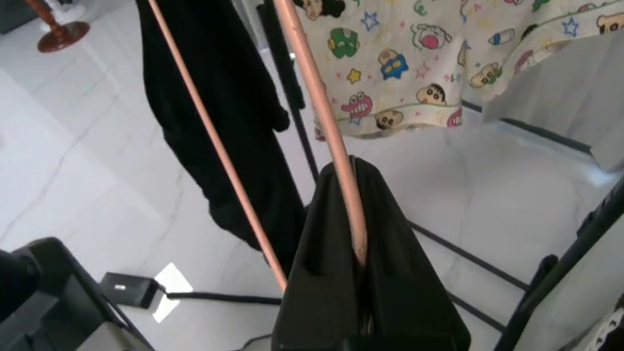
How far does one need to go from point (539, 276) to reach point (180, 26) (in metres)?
1.081

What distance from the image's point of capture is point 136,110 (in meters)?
1.857

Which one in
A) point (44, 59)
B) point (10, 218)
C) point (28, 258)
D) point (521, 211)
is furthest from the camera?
point (44, 59)

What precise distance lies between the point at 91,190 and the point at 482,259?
1.626m

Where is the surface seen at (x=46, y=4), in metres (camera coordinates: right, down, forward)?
(-1.985, -1.279, 2.582)

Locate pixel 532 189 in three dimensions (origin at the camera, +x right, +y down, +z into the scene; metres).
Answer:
(0.738, 0.047, 1.139)

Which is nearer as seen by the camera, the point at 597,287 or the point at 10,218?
the point at 597,287

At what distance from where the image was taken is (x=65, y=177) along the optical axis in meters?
1.659

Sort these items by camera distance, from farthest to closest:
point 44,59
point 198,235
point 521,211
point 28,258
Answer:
point 44,59 > point 198,235 > point 521,211 > point 28,258

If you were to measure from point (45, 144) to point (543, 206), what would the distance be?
7.635ft

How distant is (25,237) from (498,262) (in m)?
1.856

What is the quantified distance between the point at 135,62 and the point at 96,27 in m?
0.776

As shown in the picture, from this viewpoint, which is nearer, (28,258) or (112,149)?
(28,258)

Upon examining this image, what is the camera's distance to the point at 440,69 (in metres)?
0.550

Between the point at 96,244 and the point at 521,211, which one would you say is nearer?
the point at 521,211

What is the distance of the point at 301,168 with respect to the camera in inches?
55.87

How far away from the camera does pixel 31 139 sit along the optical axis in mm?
1910

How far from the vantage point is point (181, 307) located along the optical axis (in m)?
1.149

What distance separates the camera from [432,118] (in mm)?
605

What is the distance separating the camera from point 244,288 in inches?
45.09

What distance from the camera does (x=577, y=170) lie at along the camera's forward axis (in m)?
1.143

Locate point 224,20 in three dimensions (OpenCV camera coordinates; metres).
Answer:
(-0.095, -0.168, 0.376)

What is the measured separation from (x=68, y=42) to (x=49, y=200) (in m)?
1.548
